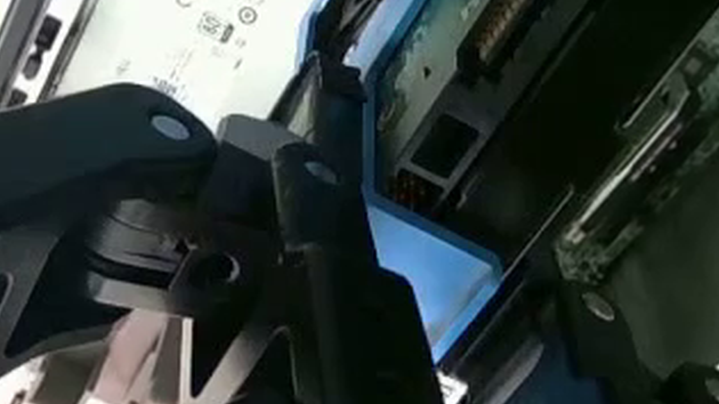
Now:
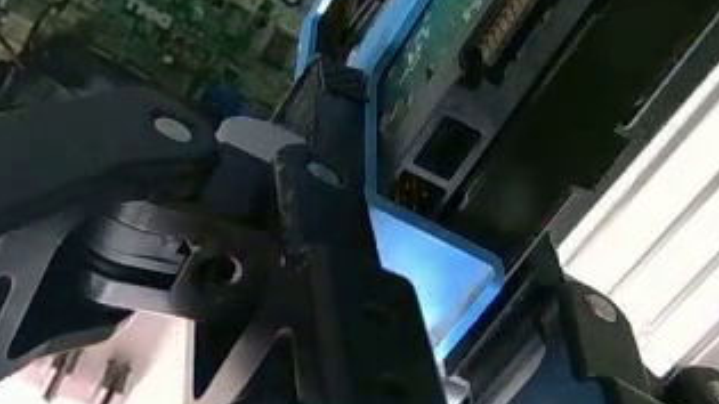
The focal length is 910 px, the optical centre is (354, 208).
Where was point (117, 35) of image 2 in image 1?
hidden
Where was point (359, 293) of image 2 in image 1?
on the gripper
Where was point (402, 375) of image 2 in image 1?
on the gripper
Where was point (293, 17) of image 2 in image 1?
hidden
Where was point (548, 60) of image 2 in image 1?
moved
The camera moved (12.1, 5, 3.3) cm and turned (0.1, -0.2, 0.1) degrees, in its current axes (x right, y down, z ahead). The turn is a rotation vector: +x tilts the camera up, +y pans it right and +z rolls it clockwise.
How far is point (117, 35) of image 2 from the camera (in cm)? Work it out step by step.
Match in image 1: hidden, so can't triangulate
Estimated depth ~ 48.2 cm
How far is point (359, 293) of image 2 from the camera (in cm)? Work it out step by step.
Match in image 1: it moves with the camera, so can't triangulate
Estimated depth ~ 9.2 cm
